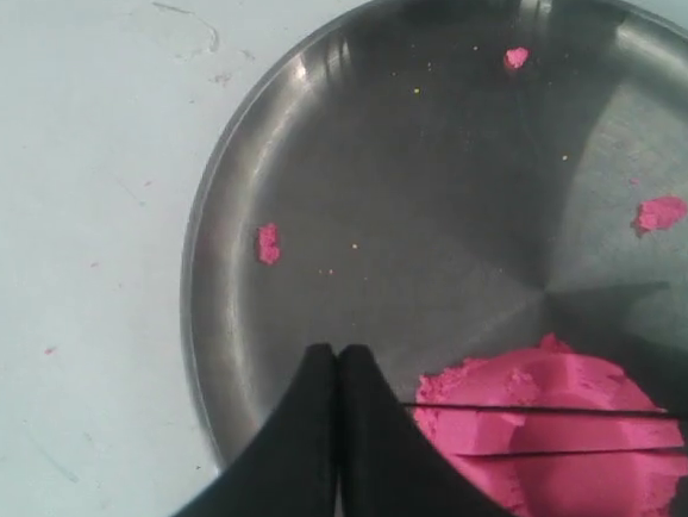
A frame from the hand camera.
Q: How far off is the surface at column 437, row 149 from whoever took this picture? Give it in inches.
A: 9.4
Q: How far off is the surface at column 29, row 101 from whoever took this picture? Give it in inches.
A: 8.8
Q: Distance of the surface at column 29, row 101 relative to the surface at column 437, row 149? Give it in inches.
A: 6.4
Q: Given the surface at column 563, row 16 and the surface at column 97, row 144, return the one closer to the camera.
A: surface at column 97, row 144
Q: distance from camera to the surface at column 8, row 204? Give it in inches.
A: 8.3
